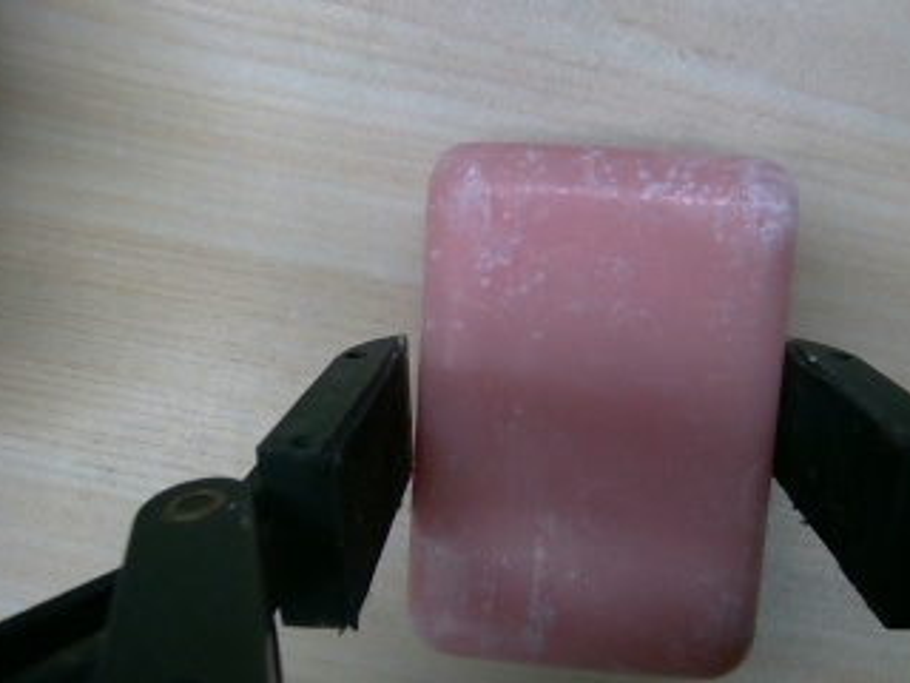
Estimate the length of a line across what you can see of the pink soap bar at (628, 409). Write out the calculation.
Physical size ≈ 4.5 cm
Opposite edges: (418, 395), (775, 420)
Size in the image = sqrt((775 - 418)^2 + (420 - 395)^2) = 358 px
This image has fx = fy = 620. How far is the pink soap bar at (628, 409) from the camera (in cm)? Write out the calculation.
Depth = focal length * physical size / size in the image = 620 * 4.5 / 358 = 7.8 cm
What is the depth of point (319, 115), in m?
0.115
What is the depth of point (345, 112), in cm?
11.4
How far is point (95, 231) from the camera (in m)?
0.119
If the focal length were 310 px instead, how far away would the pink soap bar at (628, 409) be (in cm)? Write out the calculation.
Depth = focal length * physical size / size in the image = 310 * 4.5 / 358 = 3.9 cm
